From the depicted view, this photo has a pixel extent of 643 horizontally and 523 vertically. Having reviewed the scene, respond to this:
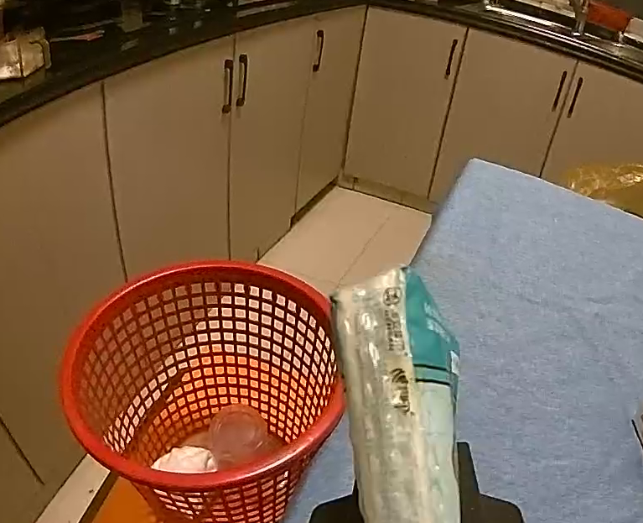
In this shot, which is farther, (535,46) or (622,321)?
(535,46)

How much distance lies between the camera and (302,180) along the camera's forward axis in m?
1.712

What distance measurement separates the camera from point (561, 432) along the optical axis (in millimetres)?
311

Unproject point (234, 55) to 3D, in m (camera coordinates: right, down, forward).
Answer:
(-0.209, -0.463, 1.092)

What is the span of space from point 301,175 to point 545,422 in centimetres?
144.2

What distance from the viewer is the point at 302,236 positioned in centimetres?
175.3

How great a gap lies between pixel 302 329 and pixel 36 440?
0.747 metres

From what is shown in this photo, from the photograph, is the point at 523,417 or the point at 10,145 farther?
the point at 10,145

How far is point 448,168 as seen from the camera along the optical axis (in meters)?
1.809

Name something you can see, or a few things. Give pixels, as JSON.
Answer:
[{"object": "red mesh basket", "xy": [202, 405]}]

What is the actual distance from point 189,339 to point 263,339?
0.222 ft

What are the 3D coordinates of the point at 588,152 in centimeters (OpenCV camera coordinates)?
(87.2, -38.8, 152.9)

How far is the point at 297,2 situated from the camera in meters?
1.268

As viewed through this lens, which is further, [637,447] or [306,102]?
[306,102]

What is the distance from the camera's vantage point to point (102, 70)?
754 millimetres

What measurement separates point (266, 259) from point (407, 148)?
667mm

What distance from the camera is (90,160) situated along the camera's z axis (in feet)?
2.665

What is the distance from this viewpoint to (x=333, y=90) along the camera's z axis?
1.657 metres
